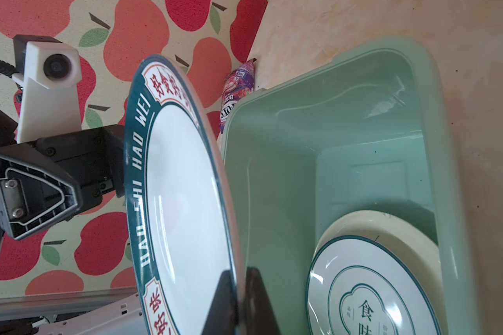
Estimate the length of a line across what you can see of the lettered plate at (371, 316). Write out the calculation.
Physical span: about 16.9 cm
Opposite edges: (306, 307), (432, 307)
Span in pixels = 432 - 306 = 126 px
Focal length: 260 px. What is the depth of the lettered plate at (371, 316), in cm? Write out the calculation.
Distance = focal length * physical span / span in pixels = 260 * 16.9 / 126 = 34.9 cm
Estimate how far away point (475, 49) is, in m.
0.332
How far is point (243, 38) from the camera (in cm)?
77.9
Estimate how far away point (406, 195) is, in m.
0.349
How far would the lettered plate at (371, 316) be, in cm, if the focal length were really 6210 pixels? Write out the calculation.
Distance = focal length * physical span / span in pixels = 6210 * 16.9 / 126 = 832.9 cm
